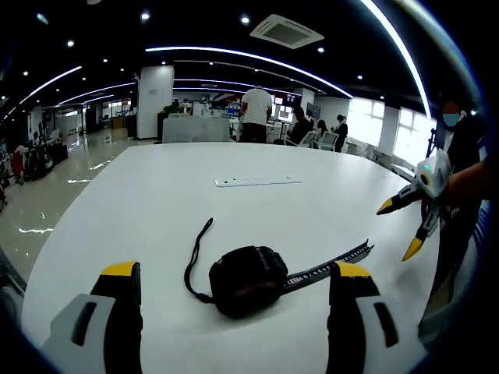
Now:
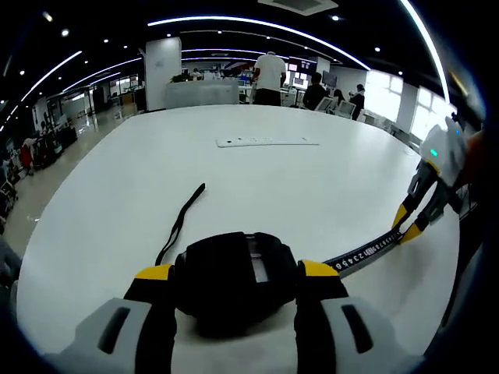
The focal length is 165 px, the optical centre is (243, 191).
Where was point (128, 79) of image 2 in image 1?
[120, 103]
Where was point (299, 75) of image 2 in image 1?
[285, 108]
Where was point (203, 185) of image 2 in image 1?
[211, 219]
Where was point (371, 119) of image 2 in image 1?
[354, 147]
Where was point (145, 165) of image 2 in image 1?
[156, 199]
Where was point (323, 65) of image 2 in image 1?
[308, 97]
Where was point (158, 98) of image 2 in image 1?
[149, 127]
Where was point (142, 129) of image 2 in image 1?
[144, 162]
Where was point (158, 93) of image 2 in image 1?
[149, 121]
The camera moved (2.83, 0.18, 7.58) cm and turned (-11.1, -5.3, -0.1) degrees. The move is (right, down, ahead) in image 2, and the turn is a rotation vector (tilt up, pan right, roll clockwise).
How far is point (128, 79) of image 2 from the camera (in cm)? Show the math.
Same point in image 1: (120, 103)
Lens distortion: too large to triangulate
Estimated depth ~ 344.9 cm
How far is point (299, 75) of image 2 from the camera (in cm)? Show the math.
Same point in image 1: (285, 108)
Lens distortion: too large to triangulate
Estimated depth ~ 293.2 cm
